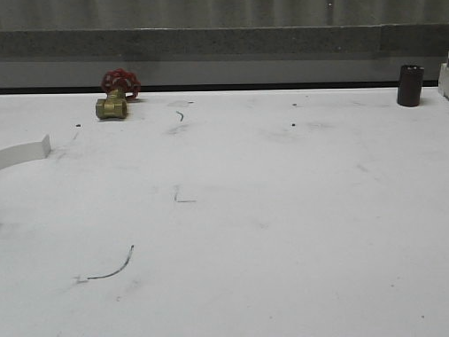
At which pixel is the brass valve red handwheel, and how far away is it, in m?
(120, 86), 0.600 m
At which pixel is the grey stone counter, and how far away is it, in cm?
(72, 30), 62.4 cm
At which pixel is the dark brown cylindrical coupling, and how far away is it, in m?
(411, 77), 0.575 m
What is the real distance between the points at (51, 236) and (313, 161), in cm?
25.6
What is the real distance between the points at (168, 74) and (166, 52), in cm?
3.9
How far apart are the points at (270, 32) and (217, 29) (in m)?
0.08
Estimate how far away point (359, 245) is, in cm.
34.8
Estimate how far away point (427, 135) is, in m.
0.52
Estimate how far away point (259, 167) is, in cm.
46.1
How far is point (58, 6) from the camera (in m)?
1.25
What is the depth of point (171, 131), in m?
0.54
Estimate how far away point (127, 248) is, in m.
0.35
